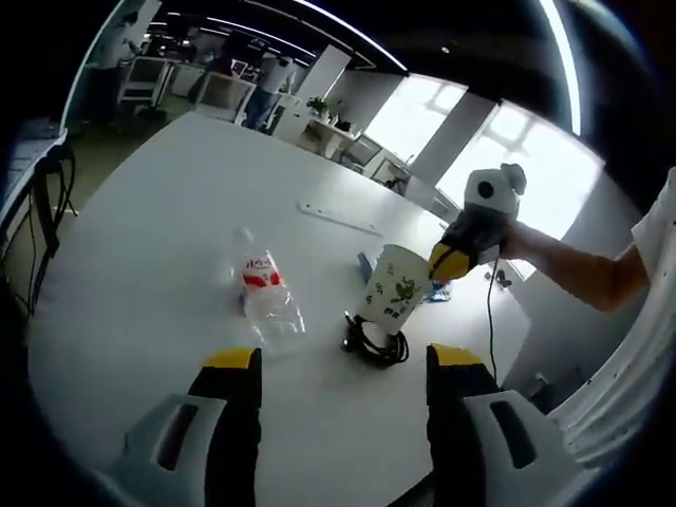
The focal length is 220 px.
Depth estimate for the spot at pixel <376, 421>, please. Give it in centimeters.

21.8

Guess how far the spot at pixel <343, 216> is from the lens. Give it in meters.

0.629

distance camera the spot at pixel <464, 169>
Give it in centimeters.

253.1

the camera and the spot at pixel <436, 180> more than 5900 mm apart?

no

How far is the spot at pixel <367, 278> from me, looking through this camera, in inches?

17.6

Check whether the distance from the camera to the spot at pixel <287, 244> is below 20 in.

yes

